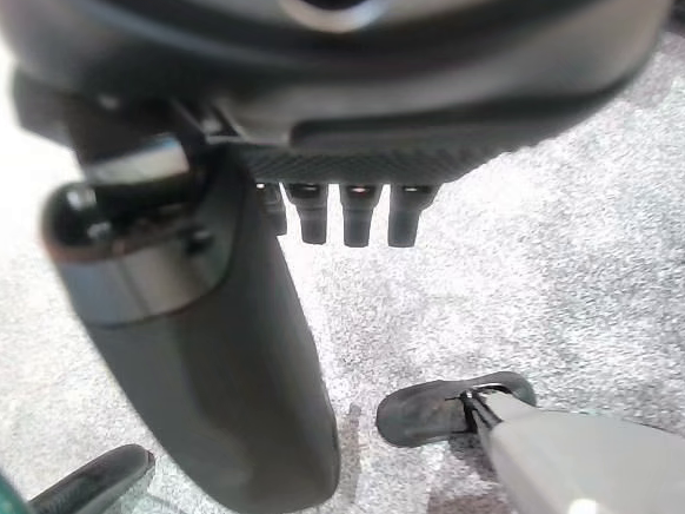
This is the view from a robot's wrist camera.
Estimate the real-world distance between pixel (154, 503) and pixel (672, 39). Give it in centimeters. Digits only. 98.5
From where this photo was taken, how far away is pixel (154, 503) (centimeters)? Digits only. 46.0
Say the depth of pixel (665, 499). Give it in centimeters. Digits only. 18.4
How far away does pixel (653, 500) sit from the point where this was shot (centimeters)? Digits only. 18.5
